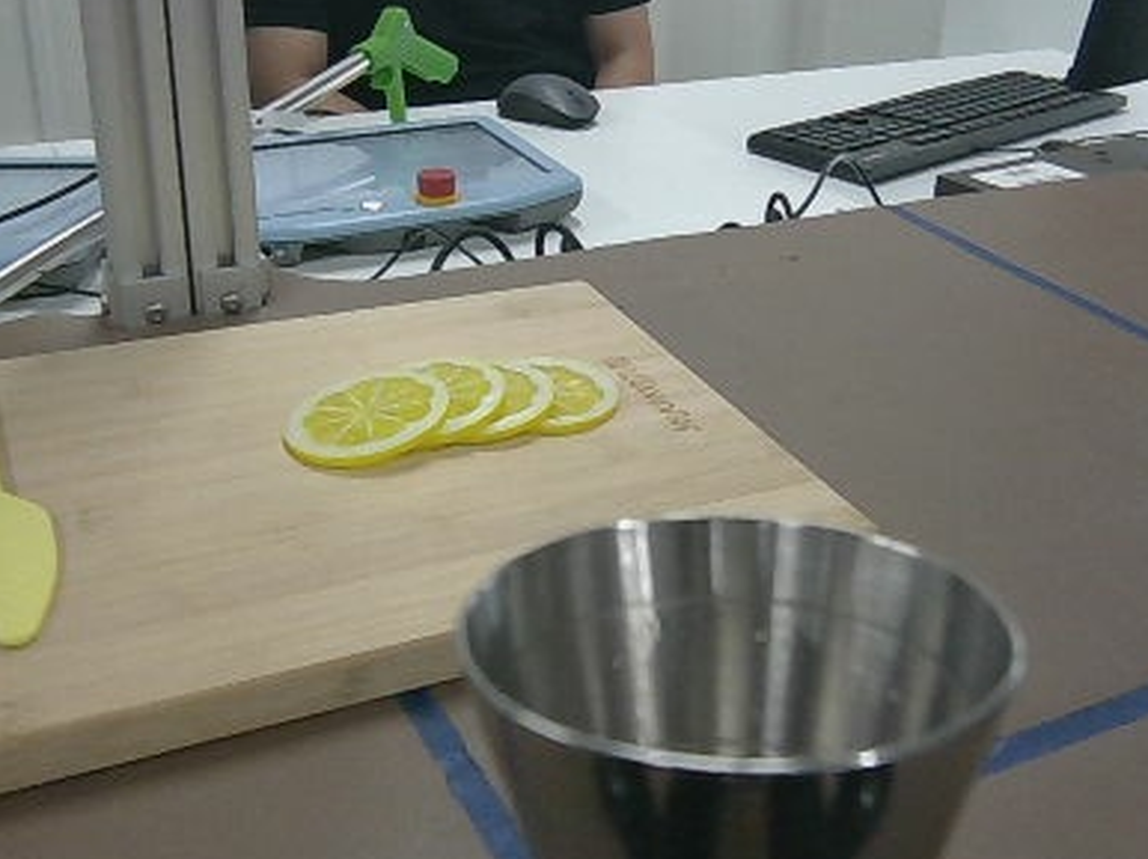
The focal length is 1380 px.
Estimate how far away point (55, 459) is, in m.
0.469
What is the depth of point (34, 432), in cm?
48.6
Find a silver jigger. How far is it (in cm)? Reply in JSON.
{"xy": [742, 711], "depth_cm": 14.4}
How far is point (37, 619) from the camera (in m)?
0.384
